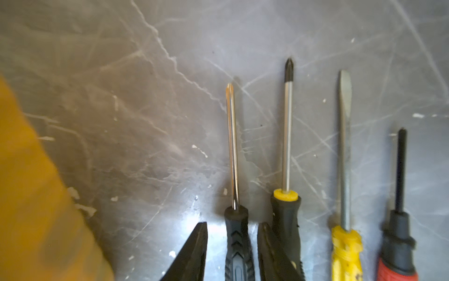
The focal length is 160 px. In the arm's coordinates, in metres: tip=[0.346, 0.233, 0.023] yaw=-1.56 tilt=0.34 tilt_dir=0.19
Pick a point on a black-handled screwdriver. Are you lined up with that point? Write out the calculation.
Black-handled screwdriver: pixel (232, 151)
Spot straight below the gripper: (228, 230)
Offset right in the picture ≈ 0.001 m
Offset up in the picture ≈ 0.043 m
Picture right, in the arm's axes = (cos(yaw), sin(yaw)) = (cos(-1.56), sin(-1.56)) = (0.011, -1.000)
Picture up, in the arm's axes = (-sin(yaw), cos(yaw)) = (1.000, 0.011)
Move = offset right · picture right + offset up · picture up = 0.001 · (0.011, -1.000) + 0.043 · (1.000, 0.011) = (0.043, -0.001) m
Target = tip + move = (0.346, 0.233) + (0.043, -0.001) = (0.389, 0.232) m
Distance to move = √(0.043² + (-0.001)²) = 0.043 m
Lined up (within 0.02 m)? 0.043 ≥ 0.02, so no
